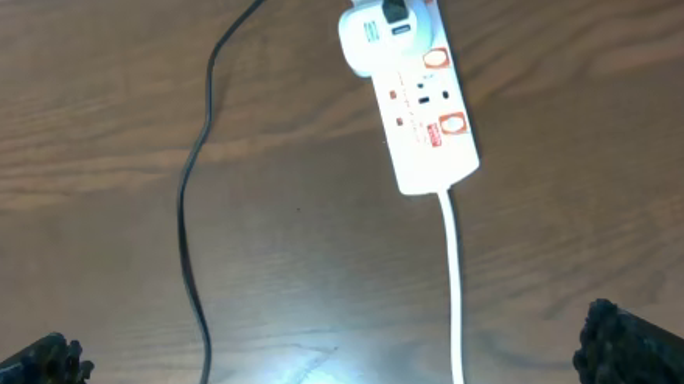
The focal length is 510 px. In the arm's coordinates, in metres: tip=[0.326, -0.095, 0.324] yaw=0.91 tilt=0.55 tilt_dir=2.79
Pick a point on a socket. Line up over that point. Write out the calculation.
Socket: at (415, 83)
Going straight down, the gripper lands at: (385, 254)
Gap right in the image ≈ 0.027 m
Gap up in the image ≈ 0.136 m
Image right, in the arm's axes = (cos(yaw), sin(yaw)) = (cos(0.91), sin(0.91)) = (0.614, 0.790)
Image up, in the arm's axes = (-sin(yaw), cos(yaw)) = (-0.790, 0.614)
Move = gap right × image right + gap up × image up = 0.027 × (0.614, 0.790) + 0.136 × (-0.790, 0.614) = (-0.091, 0.105) m
Goal = tip + move = (0.326, -0.095) + (-0.091, 0.105) = (0.235, 0.010) m
Length of the move = √((-0.091)² + 0.105²) = 0.139 m
Lined up already (within 0.02 m)? 0.139 ≥ 0.02, so no
